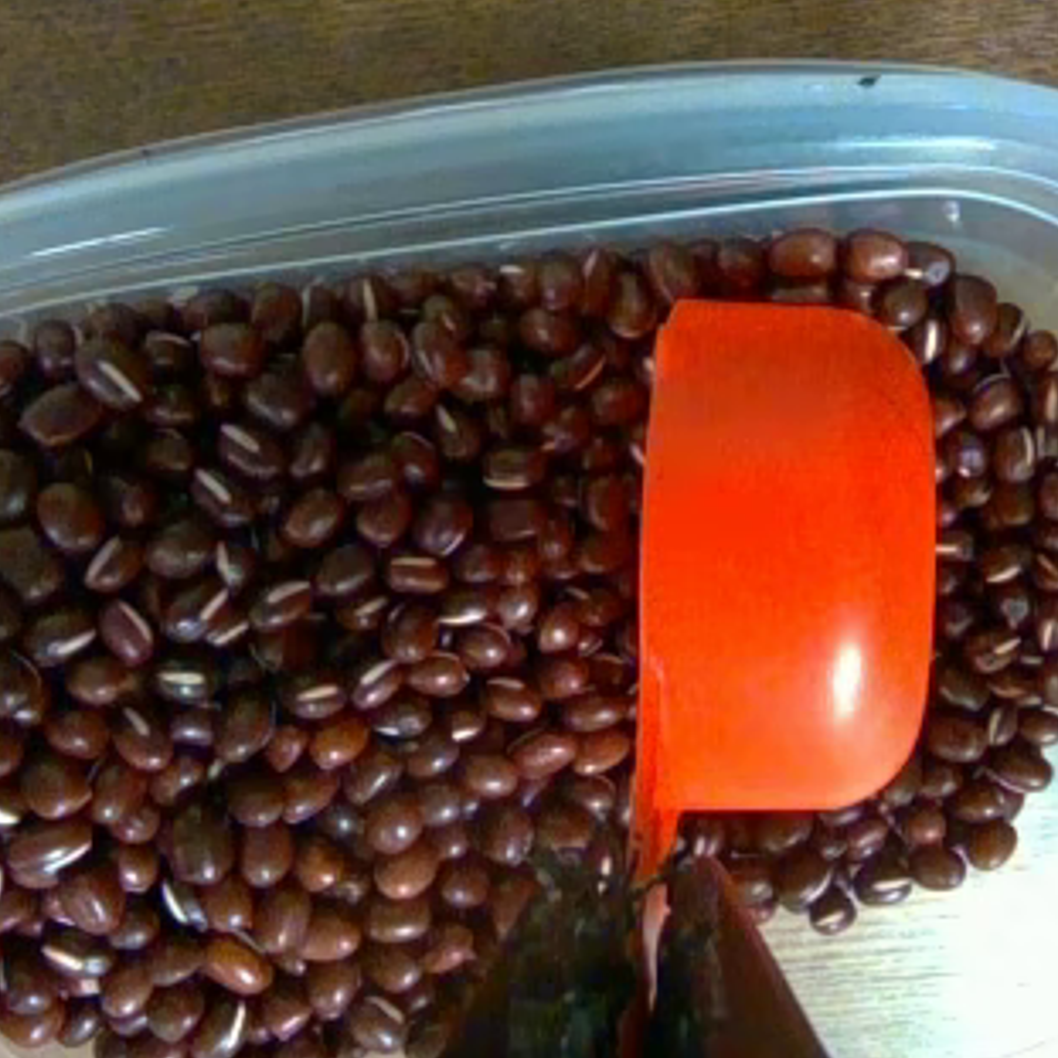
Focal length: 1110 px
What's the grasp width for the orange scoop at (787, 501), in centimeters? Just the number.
3.0

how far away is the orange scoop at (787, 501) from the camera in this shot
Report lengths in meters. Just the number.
0.109

